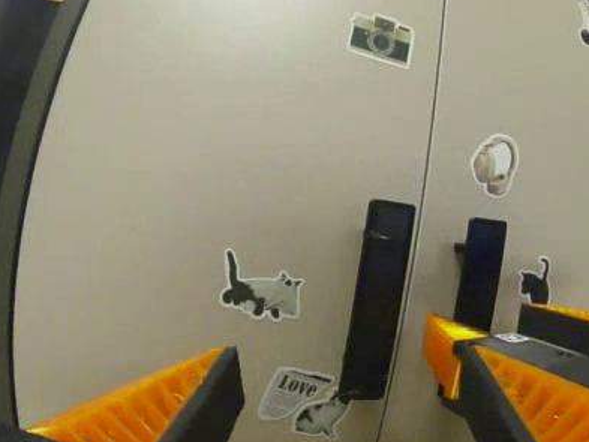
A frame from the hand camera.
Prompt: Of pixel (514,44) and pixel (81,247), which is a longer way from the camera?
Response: pixel (514,44)

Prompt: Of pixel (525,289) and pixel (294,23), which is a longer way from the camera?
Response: pixel (525,289)

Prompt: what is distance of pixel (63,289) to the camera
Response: around 26.4 centimeters

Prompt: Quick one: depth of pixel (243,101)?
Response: around 28.5 centimeters

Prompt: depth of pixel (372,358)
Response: around 27.4 centimeters

